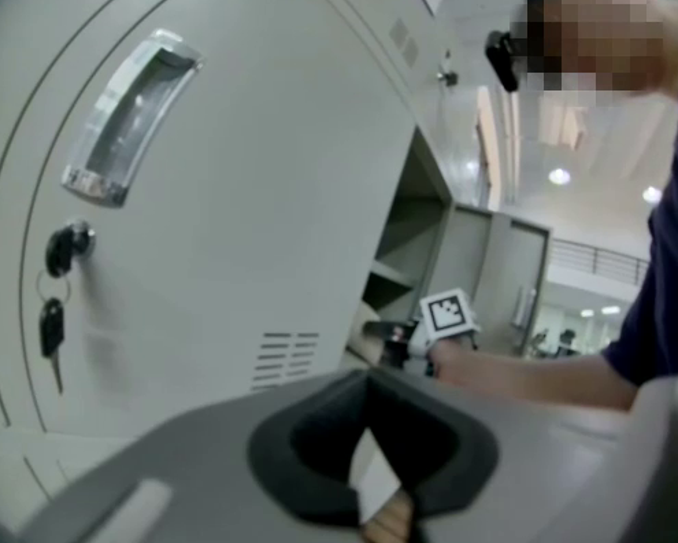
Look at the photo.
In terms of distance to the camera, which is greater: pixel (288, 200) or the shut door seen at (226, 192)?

Pixel (288, 200) is further.

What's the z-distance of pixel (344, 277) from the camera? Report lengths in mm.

It's roughly 226 mm from the lens.

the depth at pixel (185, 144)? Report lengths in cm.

Its depth is about 10.1 cm.

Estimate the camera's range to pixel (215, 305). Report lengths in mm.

Its depth is about 139 mm.

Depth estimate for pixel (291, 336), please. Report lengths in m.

Roughly 0.193 m from the viewpoint.

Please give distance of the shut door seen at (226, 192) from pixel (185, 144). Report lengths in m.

Best guess: 0.040 m.

